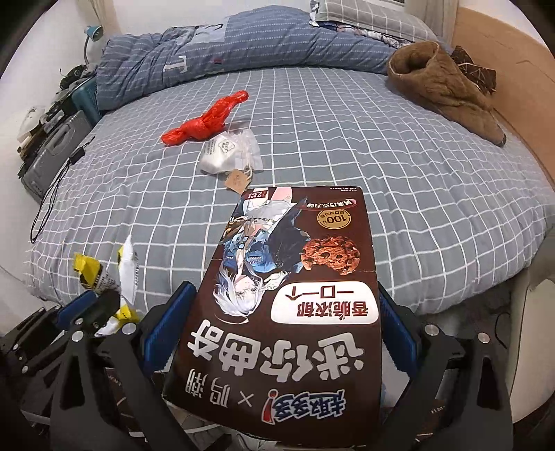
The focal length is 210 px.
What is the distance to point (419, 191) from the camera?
1.041 feet

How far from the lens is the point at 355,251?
0.108 m

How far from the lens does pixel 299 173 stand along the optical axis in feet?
1.134

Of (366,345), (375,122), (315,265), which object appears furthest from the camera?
(375,122)

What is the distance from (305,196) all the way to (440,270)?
24.9 cm

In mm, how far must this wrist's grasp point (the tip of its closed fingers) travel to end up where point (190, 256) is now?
188

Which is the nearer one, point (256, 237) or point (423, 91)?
point (256, 237)

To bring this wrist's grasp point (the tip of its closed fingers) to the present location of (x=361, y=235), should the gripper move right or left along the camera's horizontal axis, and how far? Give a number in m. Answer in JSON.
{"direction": "right", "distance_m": 0.044}

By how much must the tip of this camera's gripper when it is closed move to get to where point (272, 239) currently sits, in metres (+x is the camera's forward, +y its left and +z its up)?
(-0.007, 0.007, 0.029)

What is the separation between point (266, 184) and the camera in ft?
1.105

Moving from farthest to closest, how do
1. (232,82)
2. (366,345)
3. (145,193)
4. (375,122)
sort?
(232,82), (375,122), (145,193), (366,345)

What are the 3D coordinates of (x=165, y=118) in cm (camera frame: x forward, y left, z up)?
(54.4, 37.1, 34.4)

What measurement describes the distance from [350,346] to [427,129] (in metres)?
0.576

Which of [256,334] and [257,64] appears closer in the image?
[256,334]

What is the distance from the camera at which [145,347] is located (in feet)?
0.192

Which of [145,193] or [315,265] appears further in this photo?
[145,193]

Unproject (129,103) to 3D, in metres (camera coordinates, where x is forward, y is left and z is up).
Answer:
(0.730, 0.763, 0.610)

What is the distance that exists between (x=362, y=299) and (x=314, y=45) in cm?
95.0

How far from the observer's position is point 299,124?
1.435 feet

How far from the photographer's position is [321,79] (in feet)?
2.091

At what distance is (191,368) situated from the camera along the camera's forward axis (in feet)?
0.245

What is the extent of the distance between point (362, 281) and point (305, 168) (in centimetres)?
28.4

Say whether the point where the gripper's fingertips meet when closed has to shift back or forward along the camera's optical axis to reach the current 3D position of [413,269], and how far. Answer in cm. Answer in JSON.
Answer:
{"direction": "forward", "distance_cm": 11.7}

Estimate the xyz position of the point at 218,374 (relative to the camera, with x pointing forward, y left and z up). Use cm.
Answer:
(7.3, 2.8, -6.4)

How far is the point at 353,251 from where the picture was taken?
109 mm

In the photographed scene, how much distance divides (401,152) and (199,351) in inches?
18.10

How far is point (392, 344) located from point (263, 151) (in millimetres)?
373
